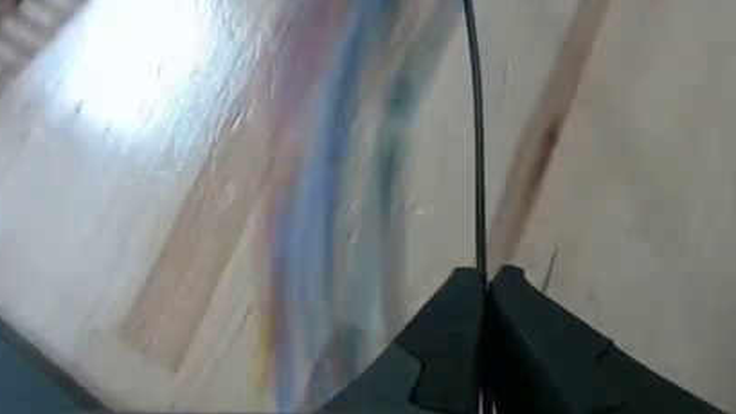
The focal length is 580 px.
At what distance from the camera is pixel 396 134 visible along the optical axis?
0.178m

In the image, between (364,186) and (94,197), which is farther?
(94,197)

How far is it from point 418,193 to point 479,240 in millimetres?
24

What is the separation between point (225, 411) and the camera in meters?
0.171

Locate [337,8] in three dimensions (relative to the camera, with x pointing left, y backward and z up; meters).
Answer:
(0.010, -0.208, 0.071)

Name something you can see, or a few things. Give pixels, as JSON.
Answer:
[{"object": "thin black strand", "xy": [475, 67]}]

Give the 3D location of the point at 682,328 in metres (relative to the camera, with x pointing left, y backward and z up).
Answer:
(-0.071, -0.125, -0.027)

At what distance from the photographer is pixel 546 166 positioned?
0.153 meters

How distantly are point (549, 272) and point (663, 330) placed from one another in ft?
0.096

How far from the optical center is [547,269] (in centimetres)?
14.3

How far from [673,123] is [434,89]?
6.9cm

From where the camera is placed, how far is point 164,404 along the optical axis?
0.594 ft

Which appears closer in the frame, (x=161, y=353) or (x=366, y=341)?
(x=366, y=341)

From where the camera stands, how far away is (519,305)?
86mm

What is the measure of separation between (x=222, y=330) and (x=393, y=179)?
6.9 centimetres

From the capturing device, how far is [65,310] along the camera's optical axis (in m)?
0.214

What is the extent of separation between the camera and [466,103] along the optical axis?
171mm

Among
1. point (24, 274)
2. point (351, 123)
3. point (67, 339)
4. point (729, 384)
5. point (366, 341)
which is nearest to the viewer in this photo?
point (729, 384)
